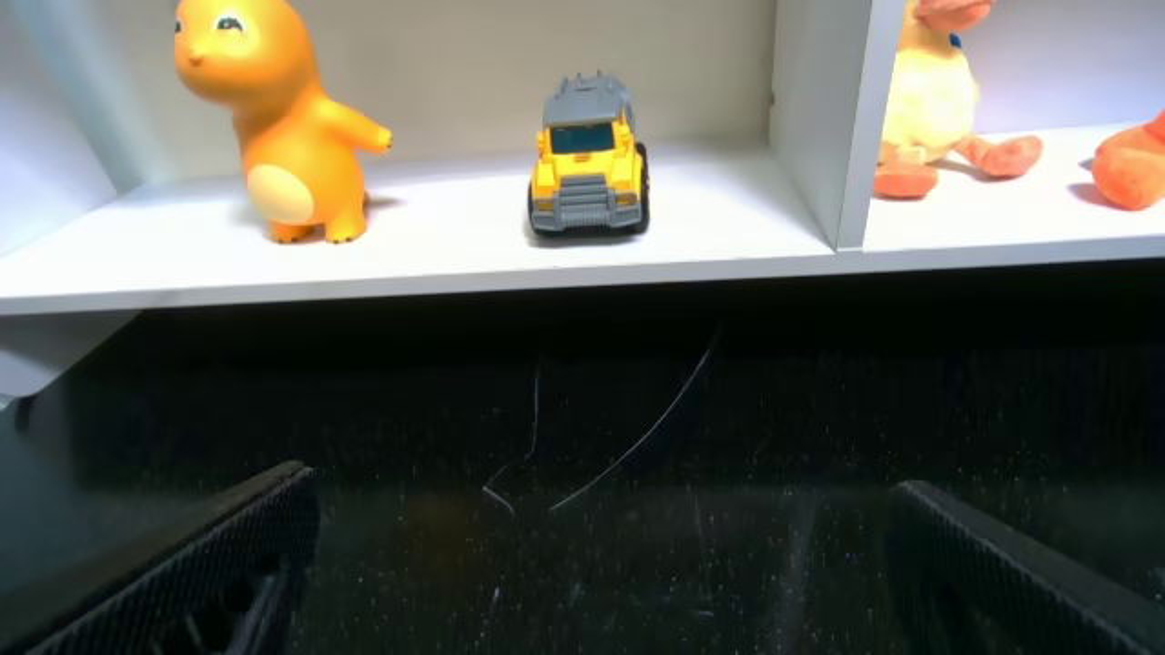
How broad is the yellow toy truck located at (588, 184)?

0.06 m.

How do the orange rounded plush toy located at (244, 55) and the plush duck located at (929, 128) compare, which is closer to the camera?

The orange rounded plush toy.

What's the distance to the yellow toy truck located at (588, 184) from the camera position?

0.30 m.

